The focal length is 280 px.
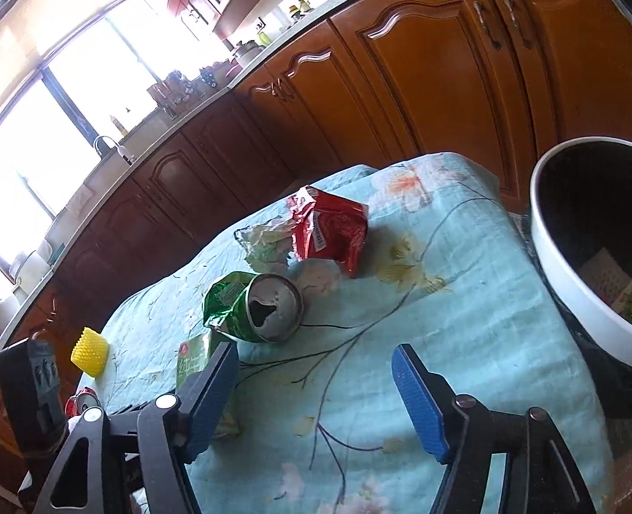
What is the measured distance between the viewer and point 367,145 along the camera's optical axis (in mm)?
954

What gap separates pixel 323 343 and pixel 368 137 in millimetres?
896

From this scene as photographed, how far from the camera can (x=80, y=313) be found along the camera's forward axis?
1103mm

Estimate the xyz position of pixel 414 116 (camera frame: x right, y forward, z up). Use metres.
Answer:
(0.283, 0.690, 0.410)

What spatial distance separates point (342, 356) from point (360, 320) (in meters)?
0.028

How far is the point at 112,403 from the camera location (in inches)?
11.78

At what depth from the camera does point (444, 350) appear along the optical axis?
137 millimetres

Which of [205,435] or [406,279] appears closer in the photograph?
[205,435]

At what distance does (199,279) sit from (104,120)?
1845 mm

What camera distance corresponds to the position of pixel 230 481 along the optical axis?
140mm

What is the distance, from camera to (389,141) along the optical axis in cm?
85.2

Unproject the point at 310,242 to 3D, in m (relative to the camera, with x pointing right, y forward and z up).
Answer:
(-0.004, 0.206, 0.011)

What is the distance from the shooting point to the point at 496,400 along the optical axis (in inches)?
3.95

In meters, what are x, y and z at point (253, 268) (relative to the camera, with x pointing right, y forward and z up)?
(-0.059, 0.257, -0.010)

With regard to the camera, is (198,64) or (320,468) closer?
(320,468)

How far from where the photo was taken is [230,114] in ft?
4.301

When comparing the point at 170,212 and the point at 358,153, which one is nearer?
the point at 358,153

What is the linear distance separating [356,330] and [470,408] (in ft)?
0.390

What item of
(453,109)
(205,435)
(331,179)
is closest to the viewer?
(205,435)

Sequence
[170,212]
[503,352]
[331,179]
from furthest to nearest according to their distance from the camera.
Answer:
1. [170,212]
2. [331,179]
3. [503,352]

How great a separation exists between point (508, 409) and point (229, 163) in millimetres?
1538

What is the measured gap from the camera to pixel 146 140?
1.420 meters

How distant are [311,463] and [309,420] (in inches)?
1.16
